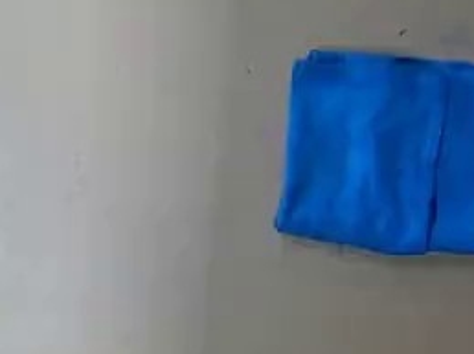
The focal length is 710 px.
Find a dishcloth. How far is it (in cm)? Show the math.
Pixel: (397, 151)
Endpoints: (392, 255), (412, 55)
Size in pixels = √((412 − 392)² + (255 − 55)²) = 201 px
Physical size ≈ 15.6 cm
Depth = focal length × physical size / size in pixels = 710 × 15.6 / 201 = 55.1 cm
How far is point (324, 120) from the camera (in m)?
0.56
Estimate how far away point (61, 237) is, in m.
0.58
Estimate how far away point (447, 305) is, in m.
0.58
